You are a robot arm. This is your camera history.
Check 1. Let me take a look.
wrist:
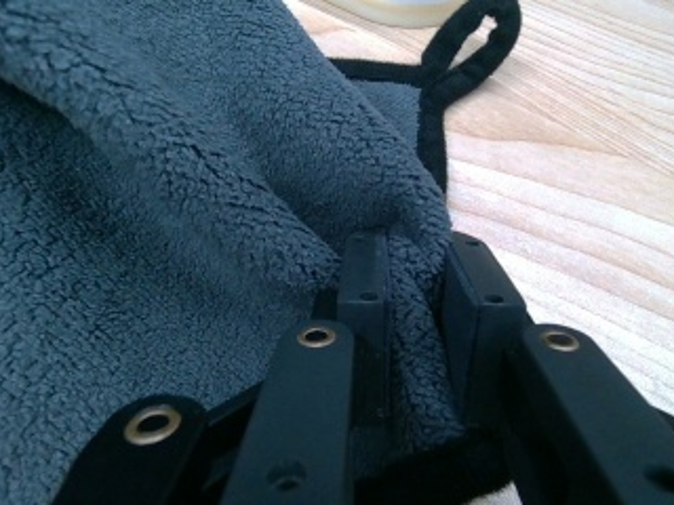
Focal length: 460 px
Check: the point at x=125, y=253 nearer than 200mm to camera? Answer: Yes.
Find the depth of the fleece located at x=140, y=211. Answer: Approximately 102mm.
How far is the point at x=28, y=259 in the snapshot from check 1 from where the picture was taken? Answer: Approximately 96mm.
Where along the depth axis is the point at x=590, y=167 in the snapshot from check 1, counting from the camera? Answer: Approximately 142mm.
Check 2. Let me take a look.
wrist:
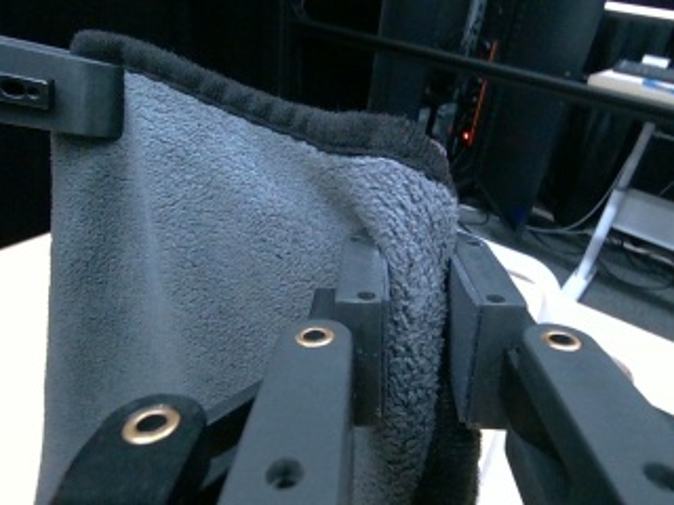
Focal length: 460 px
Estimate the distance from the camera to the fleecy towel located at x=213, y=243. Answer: Approximately 135mm.
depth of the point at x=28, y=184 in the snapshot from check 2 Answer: Approximately 1137mm.
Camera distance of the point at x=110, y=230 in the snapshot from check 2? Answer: Approximately 164mm.
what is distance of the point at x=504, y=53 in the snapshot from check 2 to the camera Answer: Approximately 1773mm.
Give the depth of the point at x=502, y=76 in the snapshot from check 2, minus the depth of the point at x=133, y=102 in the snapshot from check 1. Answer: 933mm.
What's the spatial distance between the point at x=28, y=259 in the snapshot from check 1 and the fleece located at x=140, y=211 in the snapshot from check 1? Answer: Approximately 23mm.
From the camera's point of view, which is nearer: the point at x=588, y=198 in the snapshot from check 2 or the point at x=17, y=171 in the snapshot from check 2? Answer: The point at x=17, y=171 in the snapshot from check 2.
